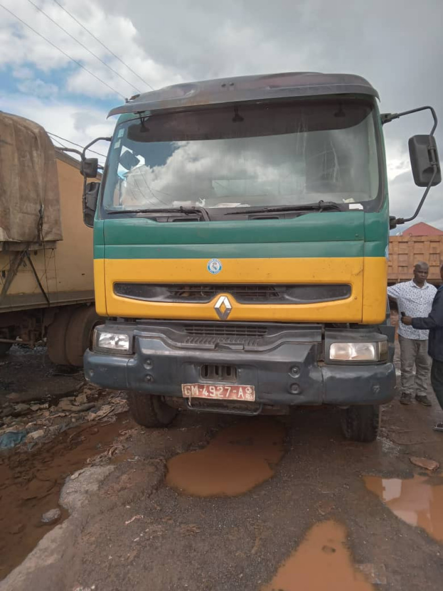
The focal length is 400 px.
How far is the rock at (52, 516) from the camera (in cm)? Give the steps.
Edges: (41, 520), (60, 511)
Real size ≈ 14.1 cm
Size in pixels = √((60 − 41)² + (520 − 511)²) = 21 px
Depth = focal length × real size / size in pixels = 400 × 14.1 / 21 = 268.6 cm
